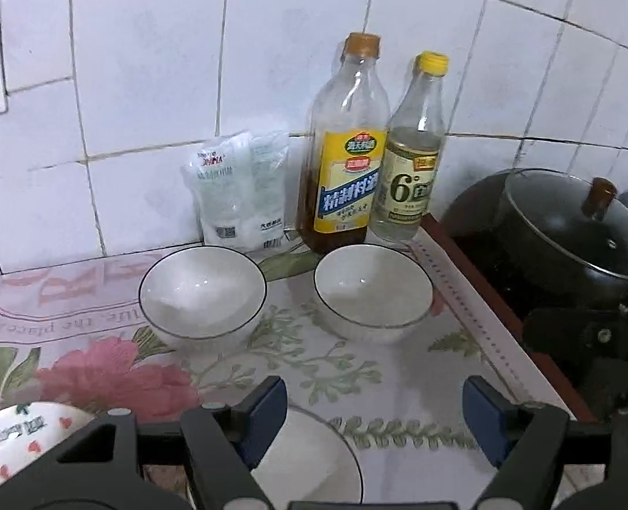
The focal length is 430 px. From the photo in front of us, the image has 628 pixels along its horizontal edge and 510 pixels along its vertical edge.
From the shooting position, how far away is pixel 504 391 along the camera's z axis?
0.392m

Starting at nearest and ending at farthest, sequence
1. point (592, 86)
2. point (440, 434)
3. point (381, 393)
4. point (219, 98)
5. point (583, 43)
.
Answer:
point (440, 434) < point (381, 393) < point (219, 98) < point (583, 43) < point (592, 86)

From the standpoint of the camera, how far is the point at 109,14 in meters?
0.329

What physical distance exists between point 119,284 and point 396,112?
374mm

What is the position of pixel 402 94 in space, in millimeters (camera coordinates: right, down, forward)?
(102, -195, 491)

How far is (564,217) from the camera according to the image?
1.525 feet

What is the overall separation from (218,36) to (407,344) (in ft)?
1.203

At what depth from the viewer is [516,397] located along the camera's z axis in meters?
0.386

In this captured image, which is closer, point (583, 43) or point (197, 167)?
point (197, 167)

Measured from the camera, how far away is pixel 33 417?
0.276m

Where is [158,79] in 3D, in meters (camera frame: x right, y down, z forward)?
(-0.159, -0.176, 0.392)

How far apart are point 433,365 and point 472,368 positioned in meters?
0.042

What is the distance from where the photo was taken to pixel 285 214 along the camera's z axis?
52.5 centimetres

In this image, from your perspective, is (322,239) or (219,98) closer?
(219,98)

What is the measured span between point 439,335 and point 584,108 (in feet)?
1.582

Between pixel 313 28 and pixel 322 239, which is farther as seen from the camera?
pixel 322 239

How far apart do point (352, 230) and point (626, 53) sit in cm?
57.0

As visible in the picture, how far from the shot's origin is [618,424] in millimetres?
72

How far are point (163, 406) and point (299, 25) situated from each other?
387 mm

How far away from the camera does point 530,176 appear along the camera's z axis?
1.772 ft

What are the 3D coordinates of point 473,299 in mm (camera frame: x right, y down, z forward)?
(191, 53, 495)

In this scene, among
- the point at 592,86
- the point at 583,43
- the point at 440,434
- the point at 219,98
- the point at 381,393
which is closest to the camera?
the point at 440,434

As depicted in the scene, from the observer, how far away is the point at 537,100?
55.5 cm
